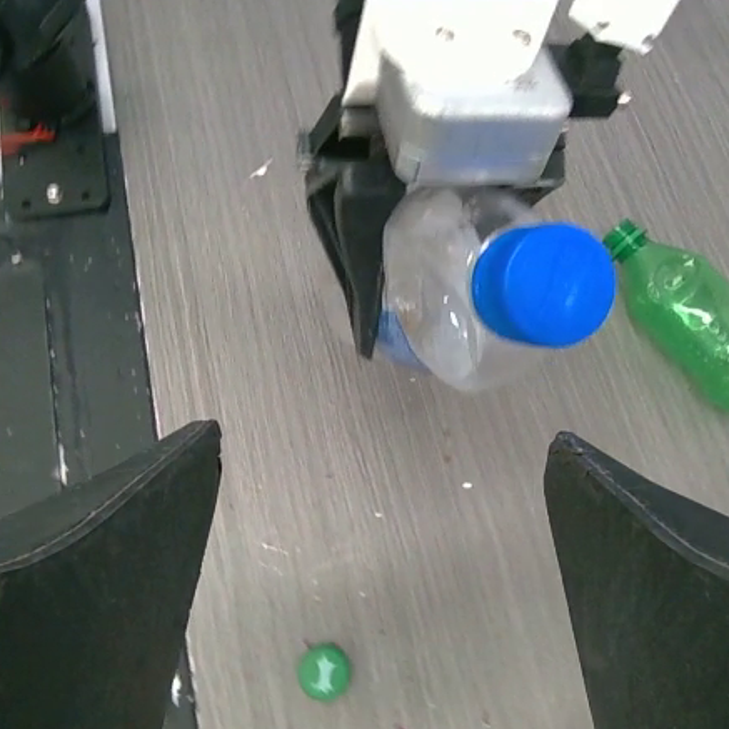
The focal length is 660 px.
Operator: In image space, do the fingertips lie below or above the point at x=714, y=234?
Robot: Below.
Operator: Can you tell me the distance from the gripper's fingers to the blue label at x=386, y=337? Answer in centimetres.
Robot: 15.4cm.
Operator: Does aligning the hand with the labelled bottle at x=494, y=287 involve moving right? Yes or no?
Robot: Yes.
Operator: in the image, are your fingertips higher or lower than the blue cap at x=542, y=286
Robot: Lower.
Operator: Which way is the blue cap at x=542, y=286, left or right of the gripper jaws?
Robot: Right.
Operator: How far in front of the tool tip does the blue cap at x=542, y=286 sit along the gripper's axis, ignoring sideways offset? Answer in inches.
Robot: 1.1in.
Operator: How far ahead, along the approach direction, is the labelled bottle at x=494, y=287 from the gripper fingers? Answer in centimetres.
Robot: 3.1cm.
